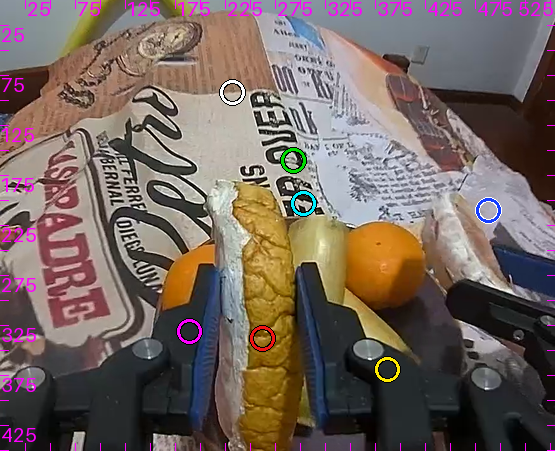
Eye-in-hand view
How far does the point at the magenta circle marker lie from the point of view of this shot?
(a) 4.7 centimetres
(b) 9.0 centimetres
(b)

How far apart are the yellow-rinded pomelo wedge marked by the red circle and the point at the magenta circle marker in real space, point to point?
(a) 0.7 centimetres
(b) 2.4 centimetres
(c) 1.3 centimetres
(b)

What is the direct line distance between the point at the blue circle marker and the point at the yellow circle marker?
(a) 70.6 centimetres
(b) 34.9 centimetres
(b)

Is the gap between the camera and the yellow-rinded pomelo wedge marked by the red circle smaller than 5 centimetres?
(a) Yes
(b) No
(b)

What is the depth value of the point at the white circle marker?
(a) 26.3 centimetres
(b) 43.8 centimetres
(b)

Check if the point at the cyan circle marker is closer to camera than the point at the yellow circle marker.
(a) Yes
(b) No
(b)

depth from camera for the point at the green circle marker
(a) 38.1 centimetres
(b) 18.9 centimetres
(a)

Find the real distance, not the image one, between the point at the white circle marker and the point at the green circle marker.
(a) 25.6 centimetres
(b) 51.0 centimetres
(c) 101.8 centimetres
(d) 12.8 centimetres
(d)

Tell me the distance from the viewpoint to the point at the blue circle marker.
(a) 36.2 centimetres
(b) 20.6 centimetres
(a)

